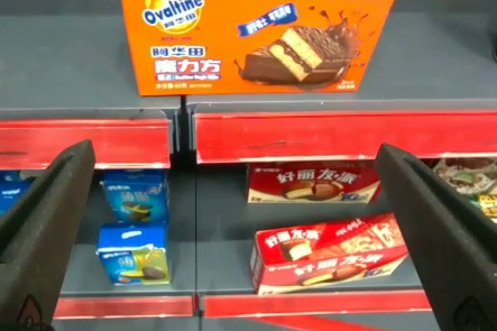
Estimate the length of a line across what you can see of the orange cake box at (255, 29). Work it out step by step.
Actual span ≈ 17.9 cm
Edges: (127, 29), (382, 29)
Span in the image = 382 - 127 = 255 px
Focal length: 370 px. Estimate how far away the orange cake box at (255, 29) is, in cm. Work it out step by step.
Distance from the camera = focal length * actual span / span in the image = 370 * 17.9 / 255 = 26.0 cm
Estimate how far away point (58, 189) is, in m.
0.10
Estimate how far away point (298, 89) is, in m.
0.30
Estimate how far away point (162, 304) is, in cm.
63.0
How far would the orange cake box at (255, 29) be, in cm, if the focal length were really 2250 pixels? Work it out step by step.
Distance from the camera = focal length * actual span / span in the image = 2250 * 17.9 / 255 = 157.9 cm
